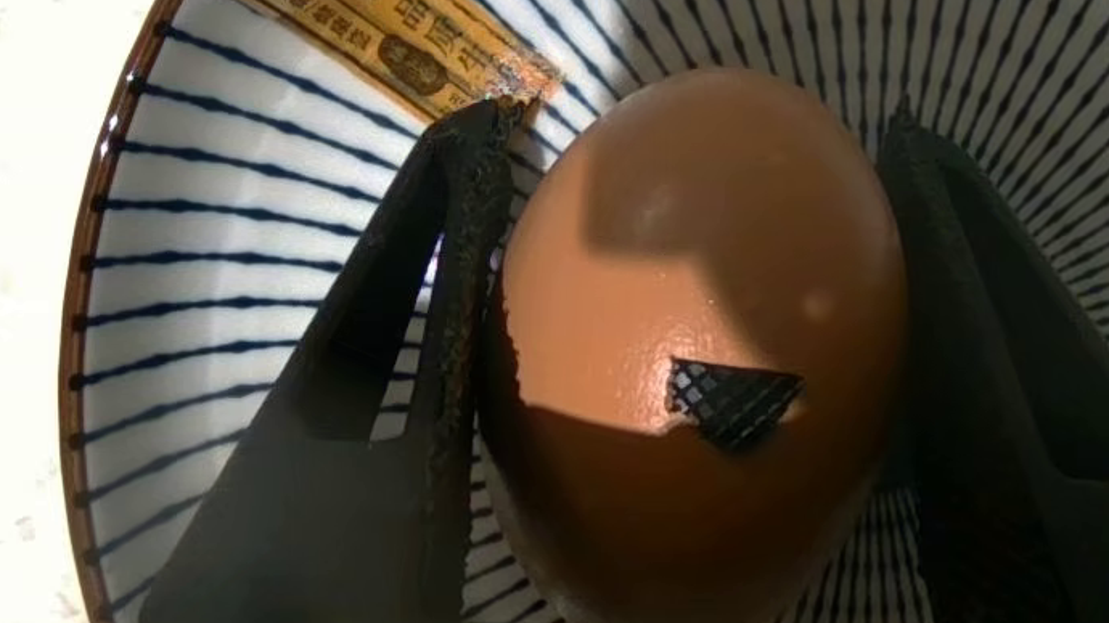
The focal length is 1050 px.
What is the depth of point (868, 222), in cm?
10.1
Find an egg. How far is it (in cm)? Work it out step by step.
Pixel: (698, 288)
Opposite edges: (491, 320), (893, 397)
Size in the image = sqrt((893 - 491)**2 + (397 - 320)**2) = 409 px
Physical size ~ 3.9 cm
Depth = focal length * physical size / size in the image = 1050 * 3.9 / 409 = 10.0 cm
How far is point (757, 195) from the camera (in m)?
0.097
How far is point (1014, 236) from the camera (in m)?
0.103
